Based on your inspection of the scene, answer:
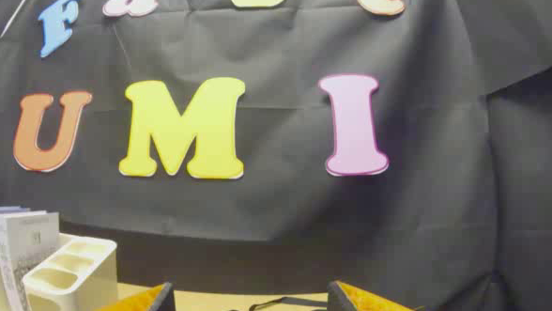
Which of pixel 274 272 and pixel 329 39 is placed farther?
pixel 329 39

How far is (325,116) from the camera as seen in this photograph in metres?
0.837

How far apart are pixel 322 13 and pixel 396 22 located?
9.67 inches

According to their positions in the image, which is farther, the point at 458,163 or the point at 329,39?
the point at 329,39

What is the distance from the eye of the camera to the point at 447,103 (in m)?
0.797

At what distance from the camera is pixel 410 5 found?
2.852 feet

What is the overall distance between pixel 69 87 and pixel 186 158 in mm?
514

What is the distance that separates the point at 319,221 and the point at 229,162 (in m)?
0.294

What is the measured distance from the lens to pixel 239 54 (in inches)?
35.47

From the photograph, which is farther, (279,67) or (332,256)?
(279,67)

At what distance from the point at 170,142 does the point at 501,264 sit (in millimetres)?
1009

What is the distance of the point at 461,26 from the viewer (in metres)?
0.807

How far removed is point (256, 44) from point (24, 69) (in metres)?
0.876

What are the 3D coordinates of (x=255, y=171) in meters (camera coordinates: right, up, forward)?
(-0.052, -0.046, 0.805)

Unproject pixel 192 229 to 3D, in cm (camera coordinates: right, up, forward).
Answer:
(-21.4, -21.6, 76.0)

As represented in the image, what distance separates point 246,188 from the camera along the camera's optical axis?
79.4 cm

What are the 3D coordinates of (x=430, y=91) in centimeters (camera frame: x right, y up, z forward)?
(45.9, 22.0, 82.2)

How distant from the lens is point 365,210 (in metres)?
0.778

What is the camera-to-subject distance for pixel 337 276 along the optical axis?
75.6 centimetres

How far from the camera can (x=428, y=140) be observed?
2.617 feet

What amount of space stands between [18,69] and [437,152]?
1465 millimetres
